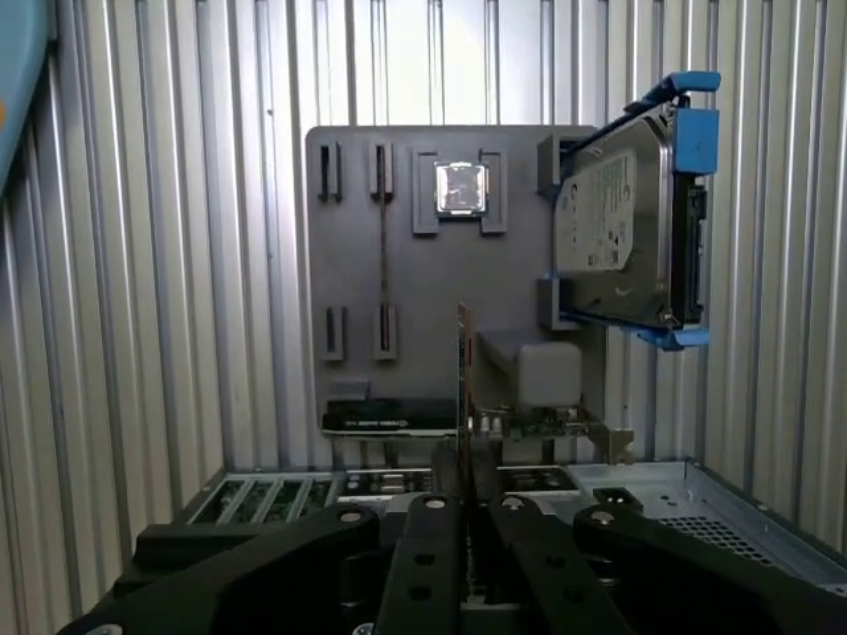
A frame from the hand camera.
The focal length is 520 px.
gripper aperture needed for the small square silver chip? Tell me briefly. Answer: Maybe 3.4 cm.
